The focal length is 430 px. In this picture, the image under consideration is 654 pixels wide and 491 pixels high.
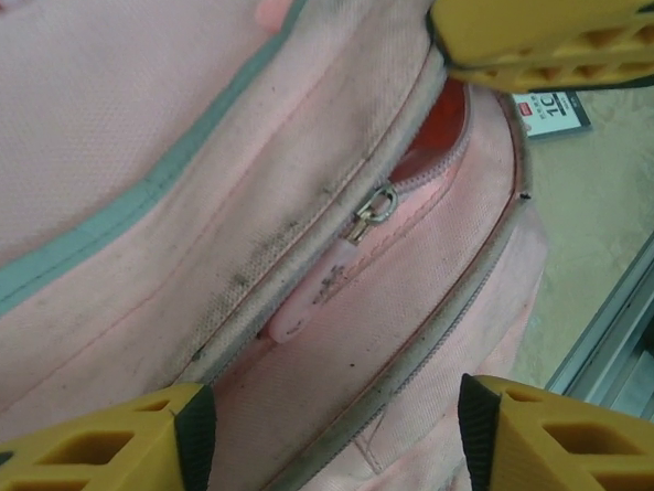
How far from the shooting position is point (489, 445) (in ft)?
0.258

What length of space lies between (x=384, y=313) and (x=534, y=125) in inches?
11.91

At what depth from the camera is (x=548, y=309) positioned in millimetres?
306

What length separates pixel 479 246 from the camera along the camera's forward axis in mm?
115

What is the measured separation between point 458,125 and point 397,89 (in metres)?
0.030

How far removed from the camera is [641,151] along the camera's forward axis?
397 millimetres

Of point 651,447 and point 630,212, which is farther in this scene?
point 630,212

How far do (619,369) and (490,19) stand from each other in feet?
1.052

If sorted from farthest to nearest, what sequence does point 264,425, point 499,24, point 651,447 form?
point 264,425 → point 499,24 → point 651,447

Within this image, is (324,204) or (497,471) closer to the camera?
(497,471)

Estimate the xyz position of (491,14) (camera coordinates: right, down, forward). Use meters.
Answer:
(0.032, -0.044, 0.082)

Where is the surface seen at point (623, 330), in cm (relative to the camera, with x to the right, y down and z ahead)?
(22.5, 6.4, 32.3)

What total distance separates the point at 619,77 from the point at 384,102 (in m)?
0.061

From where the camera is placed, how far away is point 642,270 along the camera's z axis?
35.0cm

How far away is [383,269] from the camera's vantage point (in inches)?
4.47

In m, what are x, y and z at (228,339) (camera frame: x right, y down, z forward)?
(-0.023, 0.022, 0.099)

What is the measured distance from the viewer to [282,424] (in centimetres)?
10.5

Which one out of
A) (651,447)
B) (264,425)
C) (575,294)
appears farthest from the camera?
(575,294)

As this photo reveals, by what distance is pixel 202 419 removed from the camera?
3.46 inches

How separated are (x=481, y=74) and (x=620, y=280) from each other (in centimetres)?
31.5

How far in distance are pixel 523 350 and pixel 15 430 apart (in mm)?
277

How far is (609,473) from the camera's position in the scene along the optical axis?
0.058 meters

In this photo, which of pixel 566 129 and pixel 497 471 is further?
pixel 566 129
